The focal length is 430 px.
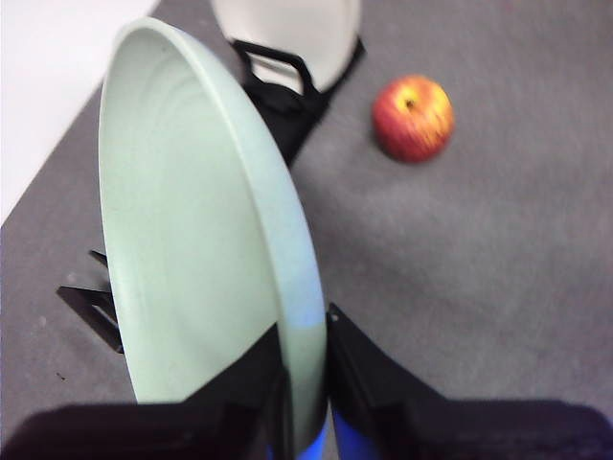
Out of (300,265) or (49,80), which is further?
(49,80)

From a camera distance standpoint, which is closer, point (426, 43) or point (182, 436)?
point (182, 436)

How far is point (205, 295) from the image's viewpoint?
195mm

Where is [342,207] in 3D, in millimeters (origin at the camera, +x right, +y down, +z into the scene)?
(30, -24, 453)

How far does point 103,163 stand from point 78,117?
0.572 metres

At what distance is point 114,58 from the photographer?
0.179 meters

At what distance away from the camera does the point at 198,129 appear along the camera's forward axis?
0.170m

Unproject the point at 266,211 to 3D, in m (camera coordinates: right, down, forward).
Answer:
(-0.010, -0.004, 0.095)

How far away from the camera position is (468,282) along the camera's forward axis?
0.371 m

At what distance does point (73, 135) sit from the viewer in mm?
697

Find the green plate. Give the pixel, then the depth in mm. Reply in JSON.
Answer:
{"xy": [192, 241], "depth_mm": 196}

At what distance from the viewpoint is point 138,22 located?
0.510 feet

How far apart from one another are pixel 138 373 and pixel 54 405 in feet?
1.278

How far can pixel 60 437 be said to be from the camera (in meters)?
0.052

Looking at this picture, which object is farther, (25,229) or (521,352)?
(25,229)

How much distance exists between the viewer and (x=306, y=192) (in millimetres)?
479

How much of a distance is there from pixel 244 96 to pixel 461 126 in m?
0.364

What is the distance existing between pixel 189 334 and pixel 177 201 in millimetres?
65
